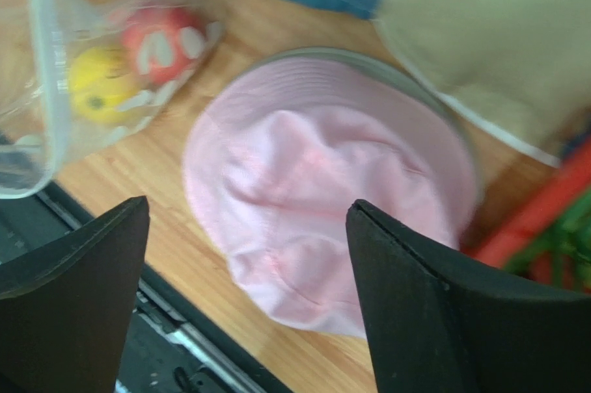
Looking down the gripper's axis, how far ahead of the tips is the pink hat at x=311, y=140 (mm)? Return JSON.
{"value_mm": 103}
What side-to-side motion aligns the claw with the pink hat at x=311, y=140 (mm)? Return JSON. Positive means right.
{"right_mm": 43}
